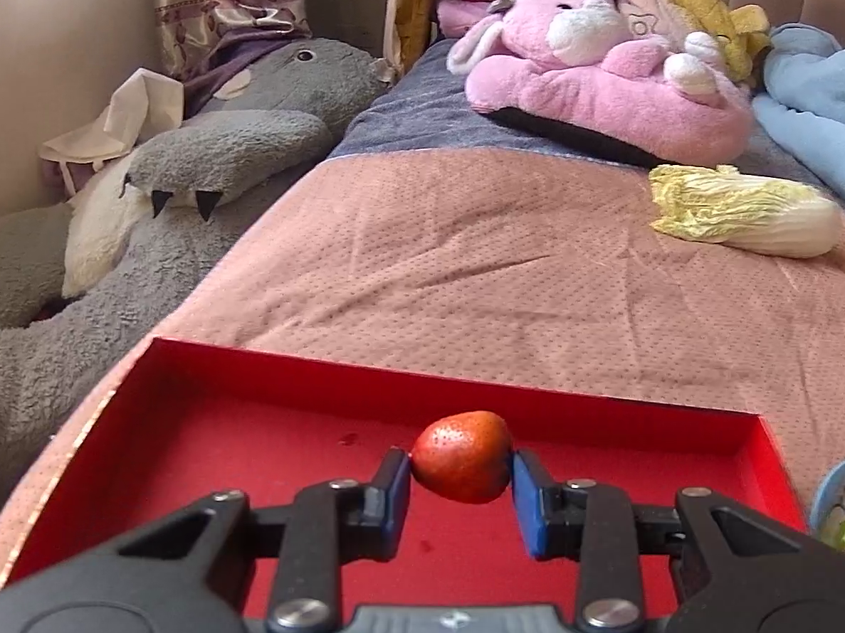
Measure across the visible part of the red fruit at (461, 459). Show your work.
True span ≈ 2.6 cm
Endpoints: (461, 413), (461, 502)
Apparent span = 502 - 413 = 89 px
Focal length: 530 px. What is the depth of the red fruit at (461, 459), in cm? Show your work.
Distance from the camera = focal length * true span / apparent span = 530 * 2.6 / 89 = 15.5 cm
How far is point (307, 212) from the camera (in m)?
0.438
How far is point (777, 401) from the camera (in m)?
0.311
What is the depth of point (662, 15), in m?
0.983
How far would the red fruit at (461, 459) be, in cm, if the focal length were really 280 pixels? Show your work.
Distance from the camera = focal length * true span / apparent span = 280 * 2.6 / 89 = 8.2 cm
